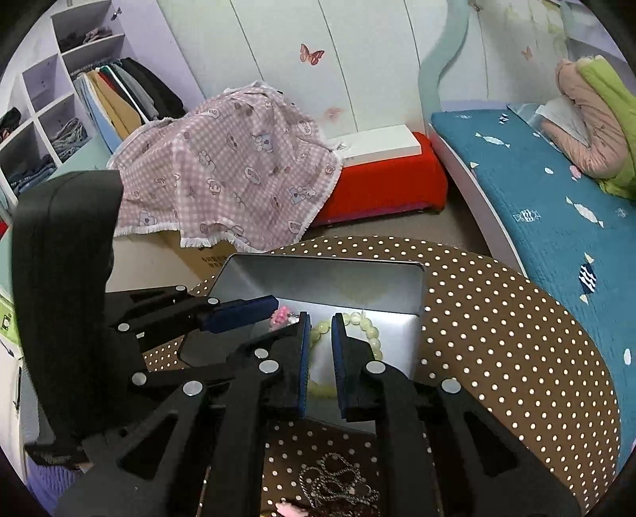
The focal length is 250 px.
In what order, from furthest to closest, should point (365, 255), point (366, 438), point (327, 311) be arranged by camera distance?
point (365, 255) > point (327, 311) > point (366, 438)

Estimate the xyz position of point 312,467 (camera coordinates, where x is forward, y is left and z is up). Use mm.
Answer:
(124, 4, -143)

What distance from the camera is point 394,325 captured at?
17.5 cm

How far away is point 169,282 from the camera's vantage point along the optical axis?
934 mm

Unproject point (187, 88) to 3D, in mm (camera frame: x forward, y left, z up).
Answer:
(935, 699, 916)

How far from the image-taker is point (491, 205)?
1.961 feet

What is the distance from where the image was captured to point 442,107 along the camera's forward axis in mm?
994

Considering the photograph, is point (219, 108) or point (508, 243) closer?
point (508, 243)

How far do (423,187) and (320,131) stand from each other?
21.43 inches

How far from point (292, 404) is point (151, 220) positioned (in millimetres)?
988

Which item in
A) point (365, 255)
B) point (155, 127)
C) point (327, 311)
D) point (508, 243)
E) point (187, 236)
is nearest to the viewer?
point (327, 311)

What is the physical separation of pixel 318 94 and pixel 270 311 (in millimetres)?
1254

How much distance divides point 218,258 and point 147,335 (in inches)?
35.45

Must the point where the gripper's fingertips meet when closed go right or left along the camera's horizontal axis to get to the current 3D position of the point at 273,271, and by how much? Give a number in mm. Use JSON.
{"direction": "left", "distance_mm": 35}

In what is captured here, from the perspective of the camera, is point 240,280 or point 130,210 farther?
point 130,210

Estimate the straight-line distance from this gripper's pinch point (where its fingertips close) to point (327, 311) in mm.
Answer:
68

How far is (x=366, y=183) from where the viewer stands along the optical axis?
1064mm

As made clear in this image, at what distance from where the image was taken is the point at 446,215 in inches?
44.86

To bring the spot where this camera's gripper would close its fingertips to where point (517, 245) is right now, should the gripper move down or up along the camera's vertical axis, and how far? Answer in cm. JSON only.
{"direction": "up", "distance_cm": 7.1}

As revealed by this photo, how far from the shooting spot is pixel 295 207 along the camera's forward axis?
3.457 ft

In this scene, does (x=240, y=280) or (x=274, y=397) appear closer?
(x=274, y=397)

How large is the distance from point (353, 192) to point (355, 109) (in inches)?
18.77

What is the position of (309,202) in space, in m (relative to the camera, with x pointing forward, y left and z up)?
(1.084, 0.039, 0.256)

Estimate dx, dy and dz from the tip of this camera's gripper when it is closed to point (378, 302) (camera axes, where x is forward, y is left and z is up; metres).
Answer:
(0.045, -0.043, 0.005)

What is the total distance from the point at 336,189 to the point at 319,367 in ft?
3.324

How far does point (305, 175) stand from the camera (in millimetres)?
1033

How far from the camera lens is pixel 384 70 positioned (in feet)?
3.011
